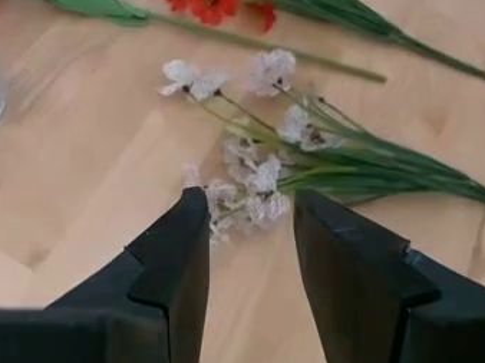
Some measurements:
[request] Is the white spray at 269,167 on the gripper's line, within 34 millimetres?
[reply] no
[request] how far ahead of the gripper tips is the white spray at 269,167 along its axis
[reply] about 156 millimetres
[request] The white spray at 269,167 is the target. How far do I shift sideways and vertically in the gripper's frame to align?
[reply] 25 millimetres right, 55 millimetres down
